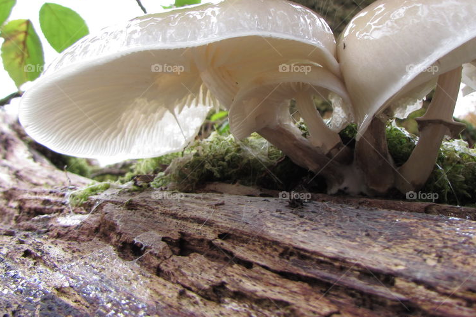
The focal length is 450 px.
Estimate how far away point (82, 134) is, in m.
0.131
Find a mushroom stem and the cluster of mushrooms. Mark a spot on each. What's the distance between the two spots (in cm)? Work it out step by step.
Mushroom stem: at (432, 132), depth ≈ 10.6 cm
Cluster of mushrooms: at (306, 67), depth ≈ 10.1 cm
Offset across the image ≈ 3.4 cm
Depth offset = 10.6 − 10.1 = 0.5 cm
Total distance = √(offset across the image² + depth offset²) = √(3.4² + 0.5²) = 3.4 cm
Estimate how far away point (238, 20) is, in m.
0.088
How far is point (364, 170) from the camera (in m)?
0.110
